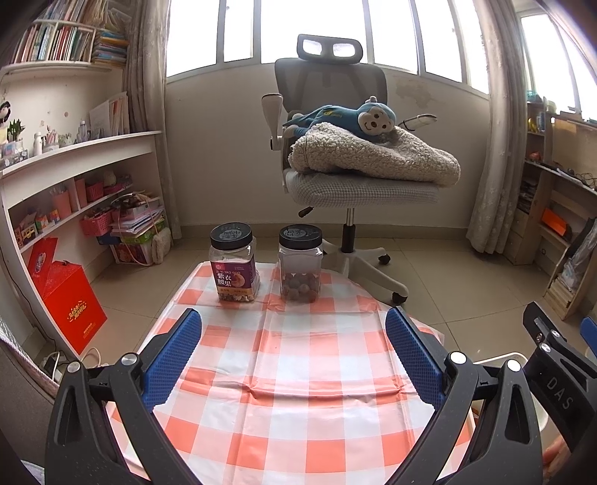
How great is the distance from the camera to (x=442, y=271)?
3.504ft

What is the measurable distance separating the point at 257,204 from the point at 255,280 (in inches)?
36.22

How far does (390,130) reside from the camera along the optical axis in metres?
0.569

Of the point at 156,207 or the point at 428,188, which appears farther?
the point at 156,207

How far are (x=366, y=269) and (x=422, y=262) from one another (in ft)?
1.632

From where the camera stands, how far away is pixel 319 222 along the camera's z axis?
142.5 centimetres

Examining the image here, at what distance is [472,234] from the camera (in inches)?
47.05

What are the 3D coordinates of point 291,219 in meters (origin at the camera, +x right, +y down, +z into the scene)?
(-0.011, -0.173, 1.424)

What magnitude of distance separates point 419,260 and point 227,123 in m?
1.361

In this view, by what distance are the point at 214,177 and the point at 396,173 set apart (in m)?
1.099

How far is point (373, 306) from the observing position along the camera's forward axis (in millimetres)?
496

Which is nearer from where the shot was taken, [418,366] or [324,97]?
[418,366]

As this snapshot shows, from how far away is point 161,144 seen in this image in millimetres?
1099

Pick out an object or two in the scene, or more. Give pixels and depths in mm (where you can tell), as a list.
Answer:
- office chair (360, 191): 542 mm
- clear jar (300, 264)
- orange-and-white checked tablecloth (291, 373): 361 mm
- labelled nut jar (234, 262): 477 mm

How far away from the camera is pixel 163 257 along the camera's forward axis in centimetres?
124.2

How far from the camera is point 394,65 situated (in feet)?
3.168

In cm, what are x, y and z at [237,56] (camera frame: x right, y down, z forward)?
(-33.2, -113.3, 98.8)

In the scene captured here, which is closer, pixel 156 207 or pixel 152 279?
pixel 152 279
